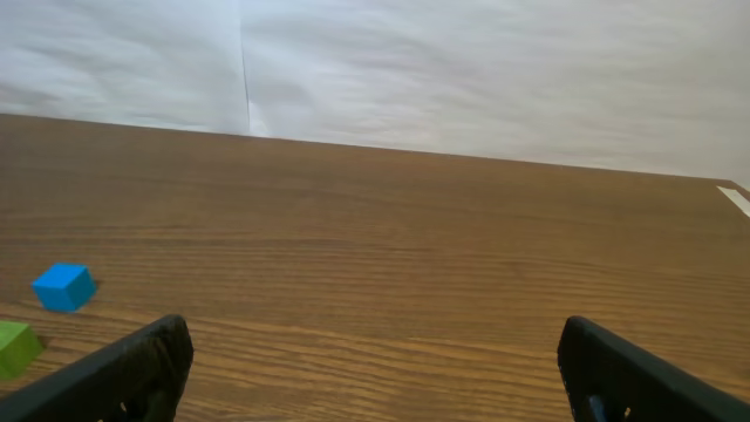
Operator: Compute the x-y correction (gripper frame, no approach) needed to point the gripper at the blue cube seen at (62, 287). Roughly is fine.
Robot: It's 24 centimeters left and 12 centimeters down.
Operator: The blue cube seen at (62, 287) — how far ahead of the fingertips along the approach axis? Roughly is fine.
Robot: Around 16 centimeters to go.
